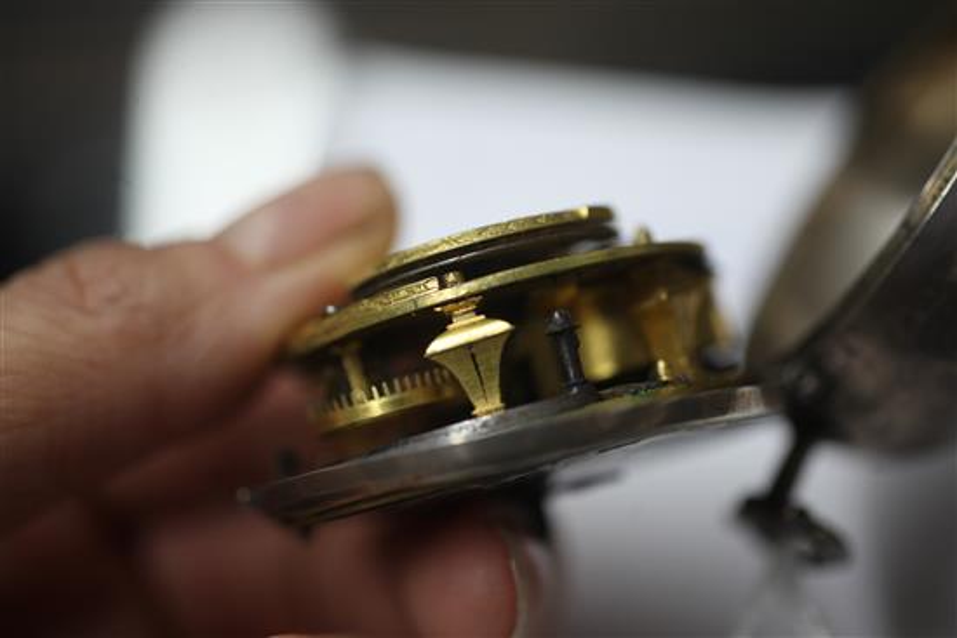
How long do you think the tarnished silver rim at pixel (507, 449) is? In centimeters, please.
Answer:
3.8 centimeters.
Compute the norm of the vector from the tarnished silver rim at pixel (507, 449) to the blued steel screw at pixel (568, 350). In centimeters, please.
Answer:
0.9 centimeters.
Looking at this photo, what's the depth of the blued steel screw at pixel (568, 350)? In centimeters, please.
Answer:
10.6 centimeters.
